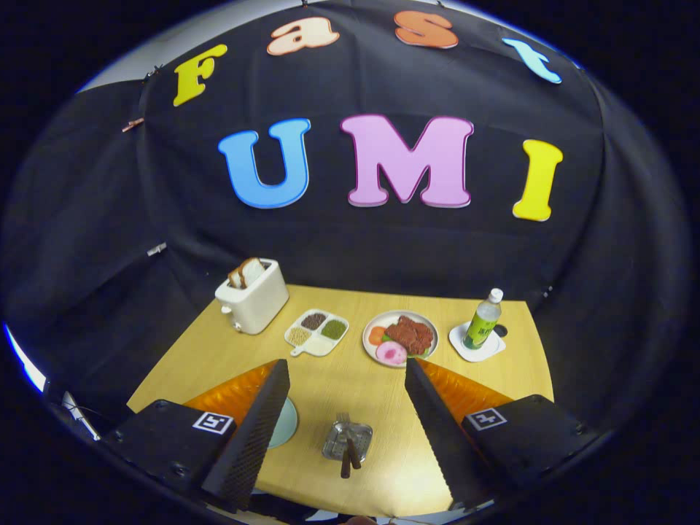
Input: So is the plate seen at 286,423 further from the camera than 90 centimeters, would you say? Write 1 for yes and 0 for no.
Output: 0
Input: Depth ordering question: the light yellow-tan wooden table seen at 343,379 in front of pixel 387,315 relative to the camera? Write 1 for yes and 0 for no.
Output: 1
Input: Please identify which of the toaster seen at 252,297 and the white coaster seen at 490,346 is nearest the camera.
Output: The closer one is the white coaster.
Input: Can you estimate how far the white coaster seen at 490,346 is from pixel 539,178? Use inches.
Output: The distance is about 23.4 inches.
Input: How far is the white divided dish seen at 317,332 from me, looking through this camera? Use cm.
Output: I'd say 64.9 centimeters.
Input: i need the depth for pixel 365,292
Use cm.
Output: 83.0 centimeters or so.
